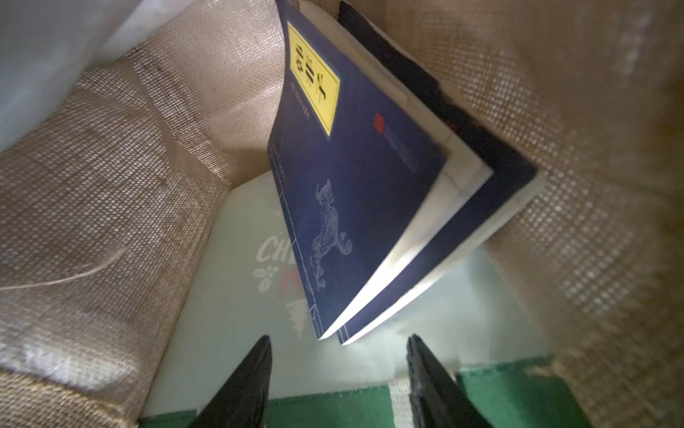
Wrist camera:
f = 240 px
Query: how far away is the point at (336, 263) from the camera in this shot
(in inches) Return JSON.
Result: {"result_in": 5.0}
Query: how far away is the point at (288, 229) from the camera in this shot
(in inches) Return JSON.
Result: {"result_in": 7.2}
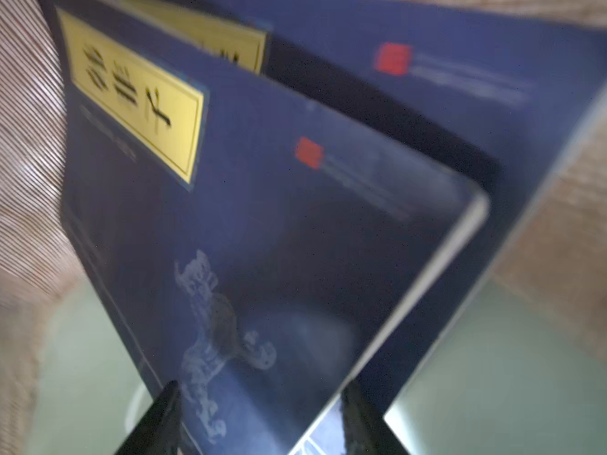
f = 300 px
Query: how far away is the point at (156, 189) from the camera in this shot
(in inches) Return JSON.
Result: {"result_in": 4.5}
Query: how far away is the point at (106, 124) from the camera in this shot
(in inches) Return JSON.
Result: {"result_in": 5.0}
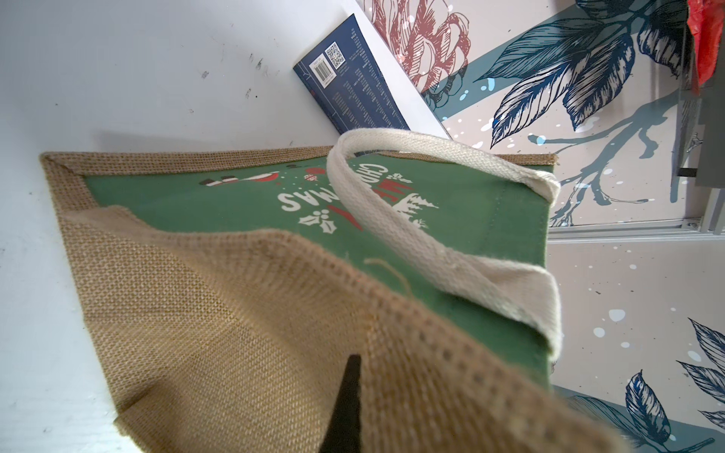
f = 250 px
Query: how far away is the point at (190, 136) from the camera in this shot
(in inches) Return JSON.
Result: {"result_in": 9.0}
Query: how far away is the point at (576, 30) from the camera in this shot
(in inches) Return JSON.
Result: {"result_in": 15.6}
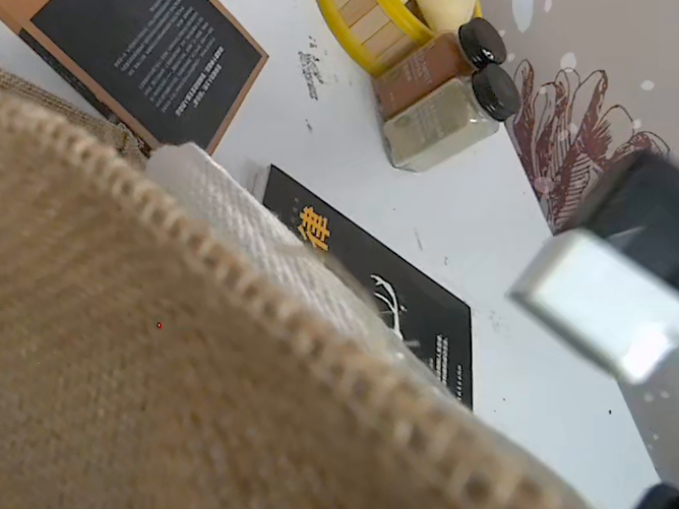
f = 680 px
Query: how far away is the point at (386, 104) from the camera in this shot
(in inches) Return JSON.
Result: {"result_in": 25.3}
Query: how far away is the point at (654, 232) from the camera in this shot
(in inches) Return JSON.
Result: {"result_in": 7.1}
